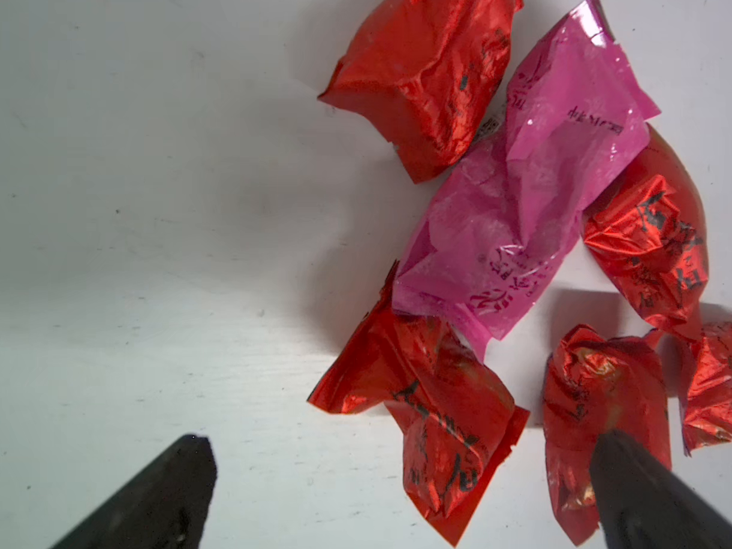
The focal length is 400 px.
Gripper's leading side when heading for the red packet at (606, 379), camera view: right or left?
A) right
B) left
A) right
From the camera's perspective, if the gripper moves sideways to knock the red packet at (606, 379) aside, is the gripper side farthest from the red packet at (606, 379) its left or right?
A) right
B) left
B) left
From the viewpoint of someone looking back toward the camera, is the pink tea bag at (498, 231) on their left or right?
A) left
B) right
A) left
